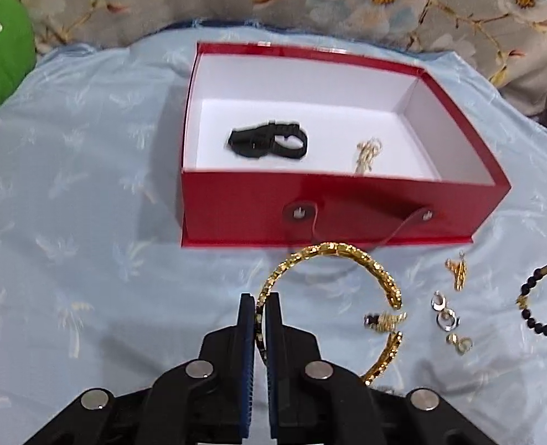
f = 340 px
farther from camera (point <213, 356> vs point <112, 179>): point <112, 179>
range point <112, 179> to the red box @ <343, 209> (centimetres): 24.6
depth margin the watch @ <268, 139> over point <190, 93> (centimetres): 6.6
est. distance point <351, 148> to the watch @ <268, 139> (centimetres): 11.9
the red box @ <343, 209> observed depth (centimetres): 29.0
